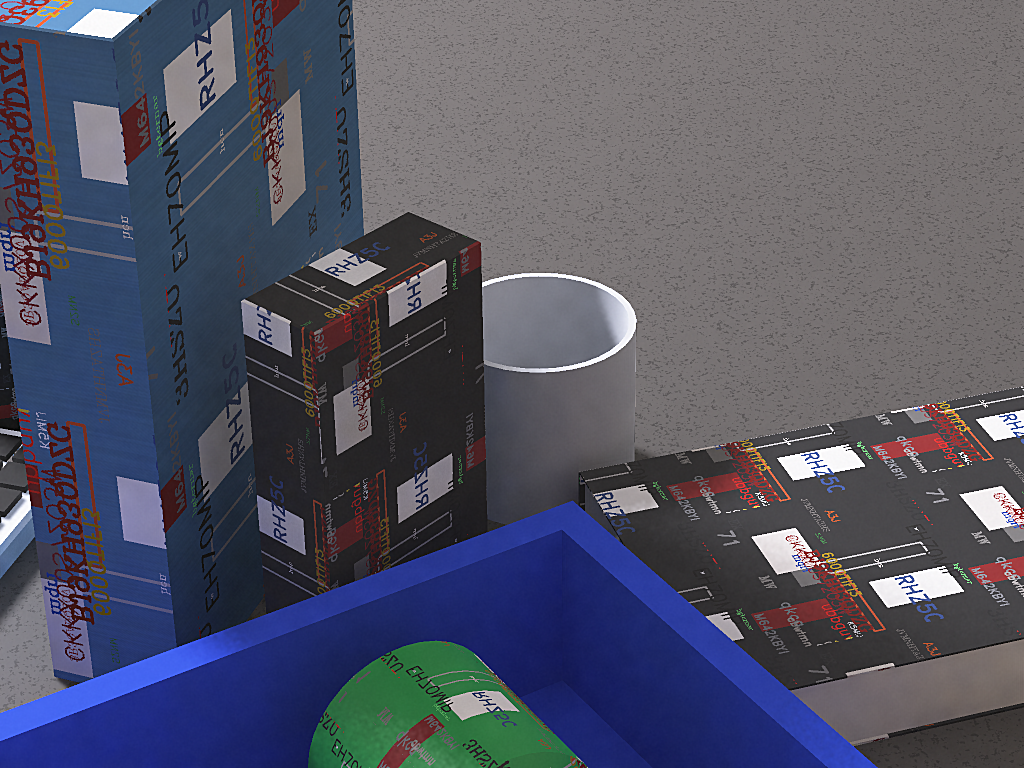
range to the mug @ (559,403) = 1063 mm
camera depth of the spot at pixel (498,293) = 1121 mm
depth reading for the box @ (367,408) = 929 mm
